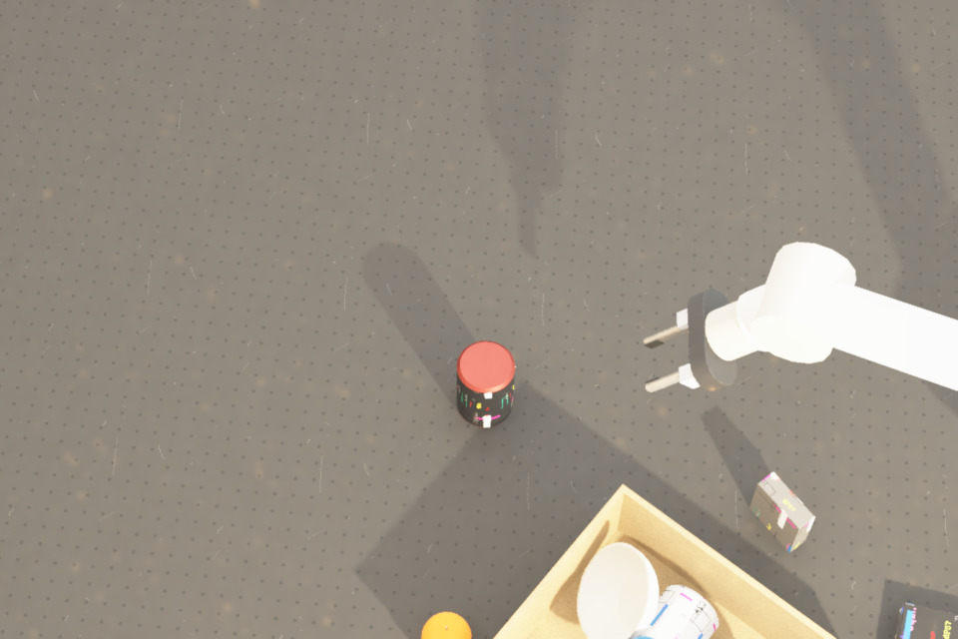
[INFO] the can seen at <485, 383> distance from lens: 2.5 metres.
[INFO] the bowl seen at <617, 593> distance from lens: 2.4 metres.
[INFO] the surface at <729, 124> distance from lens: 2.8 metres.
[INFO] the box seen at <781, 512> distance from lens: 2.5 metres.
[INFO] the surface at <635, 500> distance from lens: 2.4 metres.
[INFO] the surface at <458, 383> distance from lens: 2.5 metres.
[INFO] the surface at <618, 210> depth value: 2.8 metres.
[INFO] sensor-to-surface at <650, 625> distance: 2.4 metres.
